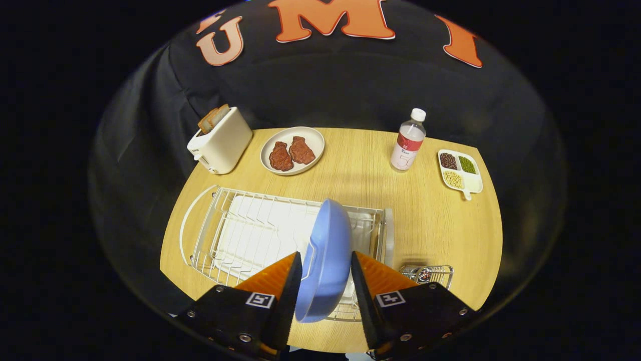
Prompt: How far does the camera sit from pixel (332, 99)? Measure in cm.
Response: 48.7 centimeters

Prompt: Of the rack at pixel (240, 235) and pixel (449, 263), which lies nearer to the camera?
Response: pixel (449, 263)

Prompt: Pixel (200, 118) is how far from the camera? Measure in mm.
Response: 644 millimeters

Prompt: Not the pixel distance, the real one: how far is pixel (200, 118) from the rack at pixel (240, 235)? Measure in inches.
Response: 32.2 inches

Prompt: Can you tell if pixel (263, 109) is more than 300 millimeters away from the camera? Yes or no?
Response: yes

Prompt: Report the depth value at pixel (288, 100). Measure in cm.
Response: 53.1 centimeters

